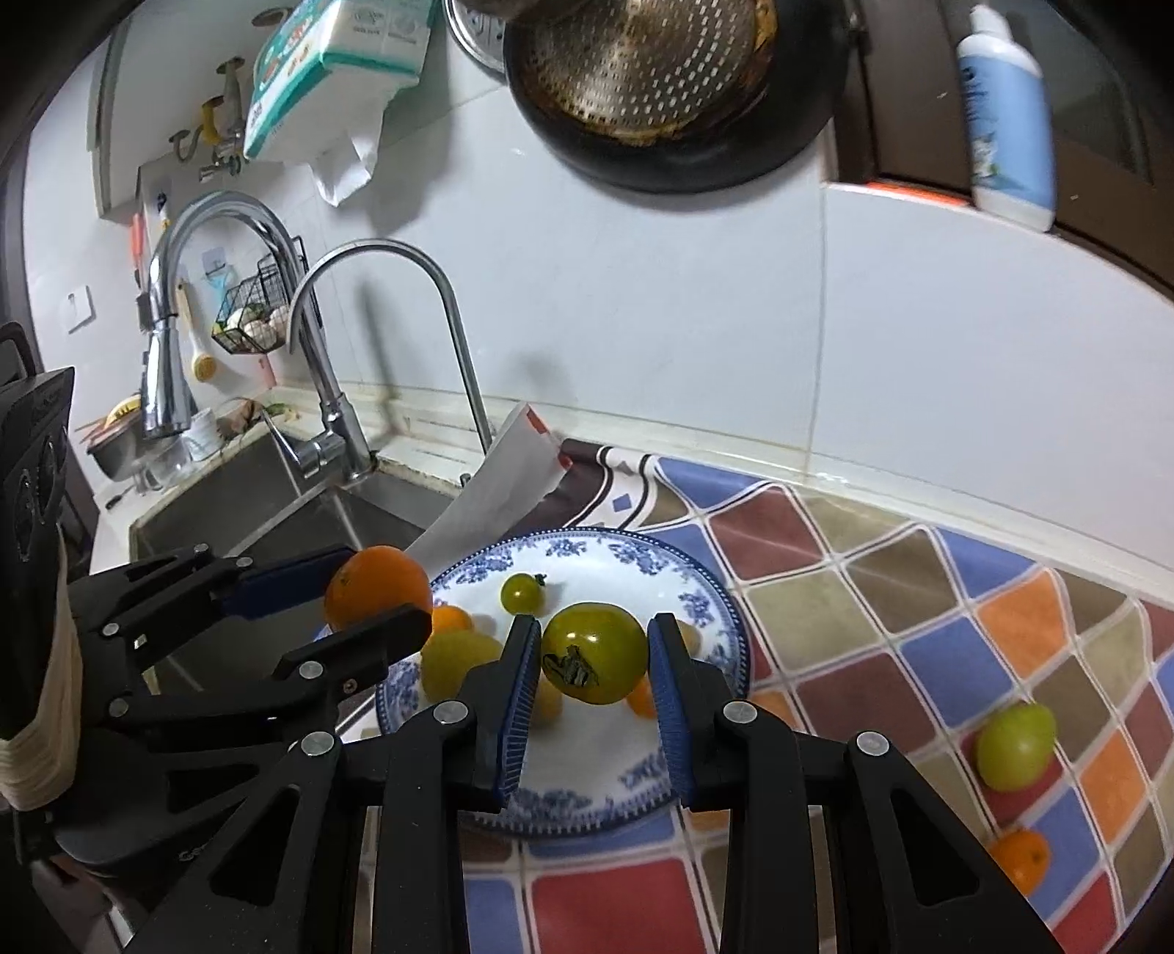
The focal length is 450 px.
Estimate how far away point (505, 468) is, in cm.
34.5
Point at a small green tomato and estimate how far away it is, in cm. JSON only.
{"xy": [523, 593], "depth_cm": 27.5}
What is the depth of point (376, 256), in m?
0.42
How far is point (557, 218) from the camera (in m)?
0.29
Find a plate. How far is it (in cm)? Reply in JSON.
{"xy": [705, 595], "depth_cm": 27.0}
